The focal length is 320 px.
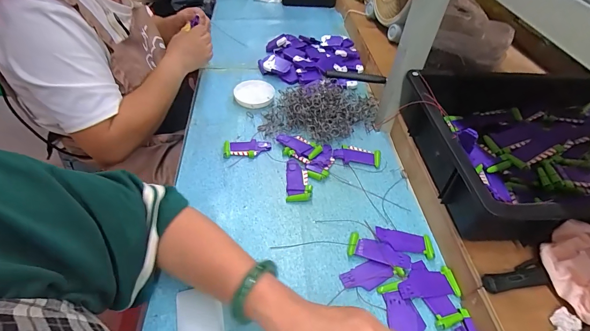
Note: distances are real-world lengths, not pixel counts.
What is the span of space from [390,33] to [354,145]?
0.384 meters

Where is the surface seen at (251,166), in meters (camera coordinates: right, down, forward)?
(-0.081, 0.003, 0.591)

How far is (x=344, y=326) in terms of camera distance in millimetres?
289

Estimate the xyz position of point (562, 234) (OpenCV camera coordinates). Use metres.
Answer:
(0.333, 0.086, 0.392)

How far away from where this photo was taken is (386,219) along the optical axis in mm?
520

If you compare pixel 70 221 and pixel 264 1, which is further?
pixel 264 1

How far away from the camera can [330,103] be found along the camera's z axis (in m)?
0.644

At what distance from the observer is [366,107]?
0.674 metres

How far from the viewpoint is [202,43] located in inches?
27.16

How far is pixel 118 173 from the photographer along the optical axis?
0.364m

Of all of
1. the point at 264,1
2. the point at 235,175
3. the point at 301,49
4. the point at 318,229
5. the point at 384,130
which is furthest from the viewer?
the point at 264,1

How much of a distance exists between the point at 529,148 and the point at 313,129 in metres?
0.372

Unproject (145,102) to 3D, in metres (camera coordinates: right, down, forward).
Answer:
(-0.318, -0.134, 0.671)

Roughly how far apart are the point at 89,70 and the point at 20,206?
1.395ft

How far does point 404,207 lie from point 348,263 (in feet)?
0.498

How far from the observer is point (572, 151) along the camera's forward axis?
1.624 feet

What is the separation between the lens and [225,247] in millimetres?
363

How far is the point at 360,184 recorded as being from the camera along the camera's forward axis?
1.857ft

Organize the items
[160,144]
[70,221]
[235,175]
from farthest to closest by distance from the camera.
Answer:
[160,144], [235,175], [70,221]

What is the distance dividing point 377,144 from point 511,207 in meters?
0.317

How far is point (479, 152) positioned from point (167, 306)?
0.516 metres

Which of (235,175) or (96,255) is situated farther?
(235,175)

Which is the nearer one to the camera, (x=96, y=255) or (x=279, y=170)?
(x=96, y=255)
